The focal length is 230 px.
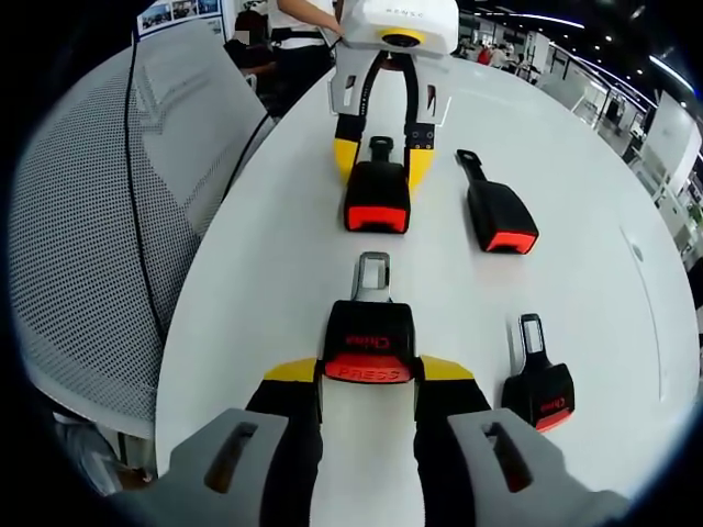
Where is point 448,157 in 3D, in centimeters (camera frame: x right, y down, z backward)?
(10.9, -12.9, -25.2)

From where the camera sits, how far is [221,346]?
0.13 metres

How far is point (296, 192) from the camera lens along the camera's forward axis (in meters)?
0.22

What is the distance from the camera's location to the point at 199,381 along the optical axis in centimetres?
11.8

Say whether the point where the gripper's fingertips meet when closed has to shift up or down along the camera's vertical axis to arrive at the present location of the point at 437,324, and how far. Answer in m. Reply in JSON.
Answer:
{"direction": "up", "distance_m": 0.021}

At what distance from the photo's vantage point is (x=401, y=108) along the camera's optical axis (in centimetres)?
34.9

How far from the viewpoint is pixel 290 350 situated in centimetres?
13.5

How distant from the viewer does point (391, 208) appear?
0.16 metres

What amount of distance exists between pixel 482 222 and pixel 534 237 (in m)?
0.05

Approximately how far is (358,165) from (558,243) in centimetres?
22.1

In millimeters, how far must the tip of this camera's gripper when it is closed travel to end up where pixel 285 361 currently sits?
51

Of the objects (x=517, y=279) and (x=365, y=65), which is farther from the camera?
(x=517, y=279)

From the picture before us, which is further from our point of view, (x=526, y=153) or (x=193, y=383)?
(x=526, y=153)

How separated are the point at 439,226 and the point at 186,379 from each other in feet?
0.77

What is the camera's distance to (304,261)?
0.17m

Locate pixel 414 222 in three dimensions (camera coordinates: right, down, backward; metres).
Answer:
(0.046, -0.034, -0.192)

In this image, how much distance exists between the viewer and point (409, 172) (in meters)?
0.19

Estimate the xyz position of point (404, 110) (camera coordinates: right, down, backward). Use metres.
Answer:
(0.079, -0.269, -0.344)

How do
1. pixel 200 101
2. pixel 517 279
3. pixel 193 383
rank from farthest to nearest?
pixel 200 101 → pixel 517 279 → pixel 193 383

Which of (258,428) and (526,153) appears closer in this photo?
(258,428)

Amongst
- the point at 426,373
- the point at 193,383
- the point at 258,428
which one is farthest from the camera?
the point at 193,383

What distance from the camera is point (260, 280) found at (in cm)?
16.3

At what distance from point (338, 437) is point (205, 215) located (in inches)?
9.72

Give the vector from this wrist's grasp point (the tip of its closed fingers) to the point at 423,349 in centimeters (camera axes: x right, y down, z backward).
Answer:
(3.5, -0.7, -0.9)

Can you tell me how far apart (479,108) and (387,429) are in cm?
57.2

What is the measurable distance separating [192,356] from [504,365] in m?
0.22

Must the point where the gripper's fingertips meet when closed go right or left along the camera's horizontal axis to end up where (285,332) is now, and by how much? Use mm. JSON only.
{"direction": "left", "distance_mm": 53}
